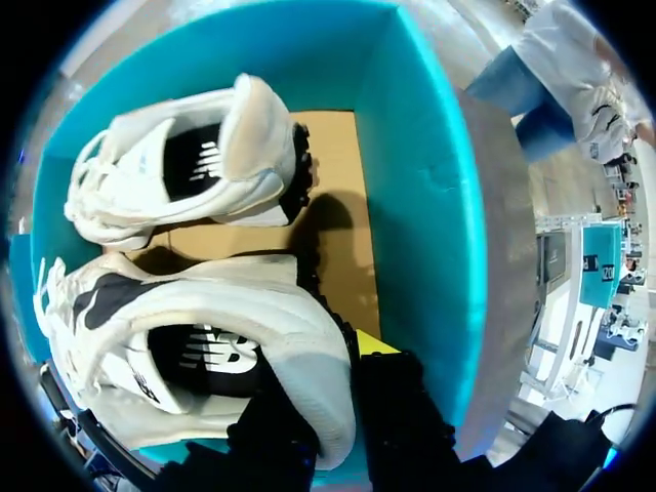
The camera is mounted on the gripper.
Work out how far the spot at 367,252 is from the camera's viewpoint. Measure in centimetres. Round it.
21 centimetres.

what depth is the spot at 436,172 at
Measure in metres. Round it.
0.09 metres.

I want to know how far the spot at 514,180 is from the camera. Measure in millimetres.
248 millimetres.

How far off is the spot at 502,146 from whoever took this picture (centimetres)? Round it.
24 centimetres.

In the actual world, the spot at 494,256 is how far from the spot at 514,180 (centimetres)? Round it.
14 centimetres.

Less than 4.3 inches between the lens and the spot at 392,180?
No.

